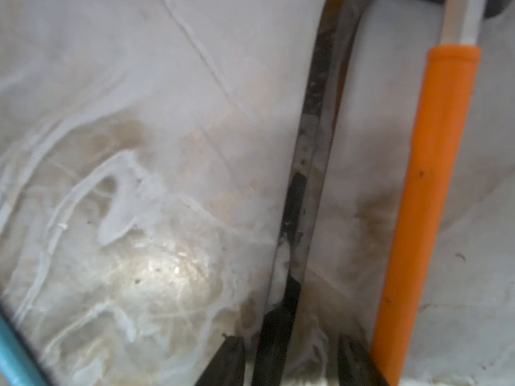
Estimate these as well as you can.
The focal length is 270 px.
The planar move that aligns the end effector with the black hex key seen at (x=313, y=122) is 0.5 cm right and 7.0 cm up.
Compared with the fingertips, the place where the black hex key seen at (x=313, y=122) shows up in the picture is higher.
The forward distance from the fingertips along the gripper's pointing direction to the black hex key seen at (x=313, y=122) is 1.9 cm.
